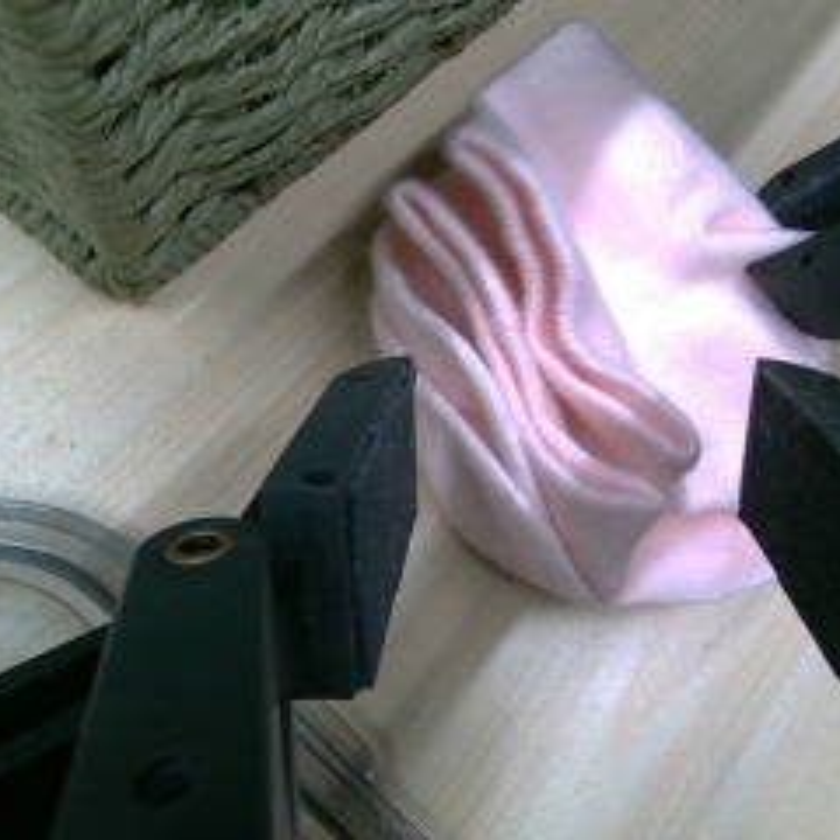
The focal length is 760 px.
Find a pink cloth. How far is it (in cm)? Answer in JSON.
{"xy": [575, 313], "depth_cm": 11.9}
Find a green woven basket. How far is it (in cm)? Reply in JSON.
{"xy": [131, 113], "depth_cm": 9.3}
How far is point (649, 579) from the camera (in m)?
0.129
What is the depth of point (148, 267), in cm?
12.5
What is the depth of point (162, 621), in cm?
6.1
